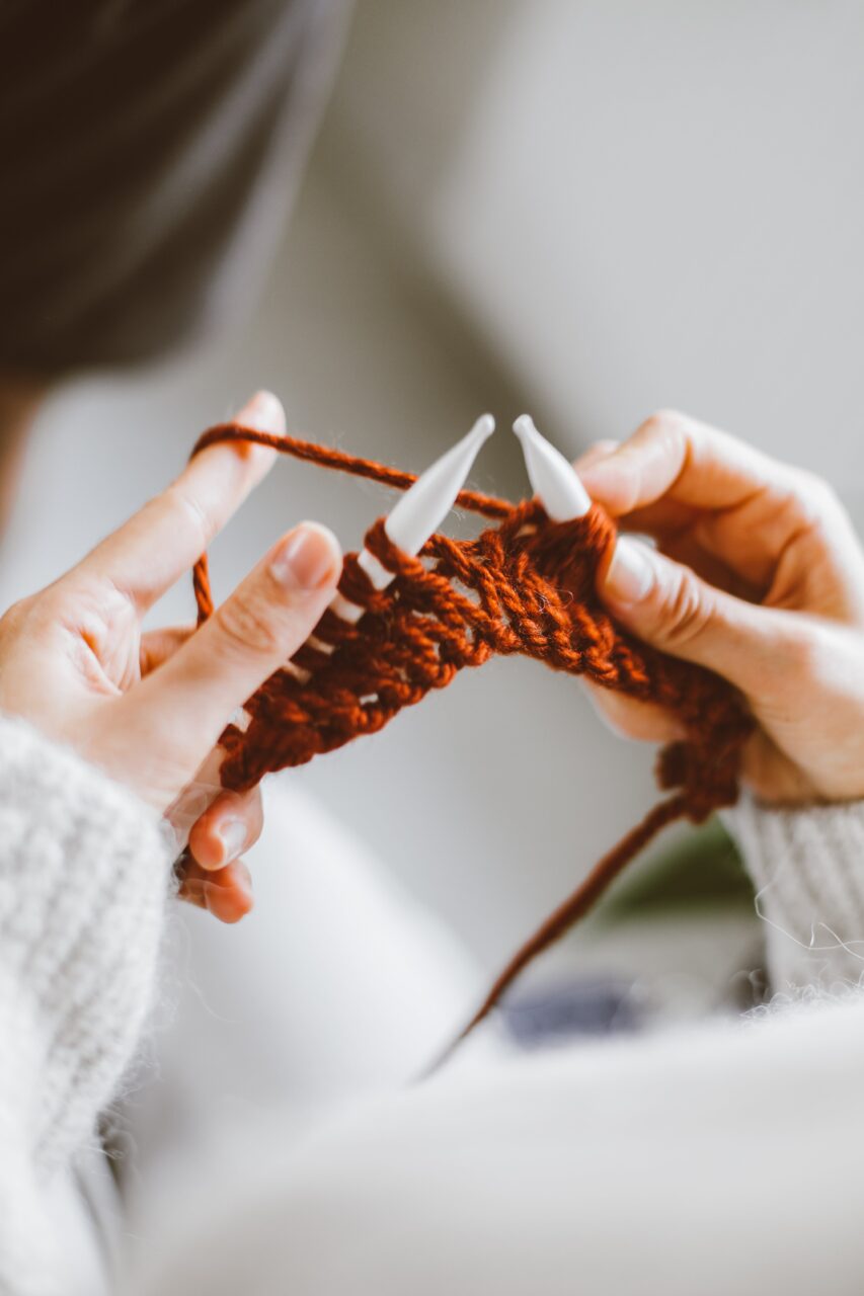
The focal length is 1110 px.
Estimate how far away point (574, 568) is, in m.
0.368
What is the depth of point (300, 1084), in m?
0.445
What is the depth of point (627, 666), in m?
0.380
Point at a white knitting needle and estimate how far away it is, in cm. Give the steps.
Position in the image: (416, 517)
Edge pixels: (297, 675), (489, 413)
Size in pixels = √((489 - 297)² + (675 - 413)²) = 325 px
True size ≈ 9.5 cm
Depth = focal length × true size / size in pixels = 1110 × 9.5 / 325 = 32.4 cm
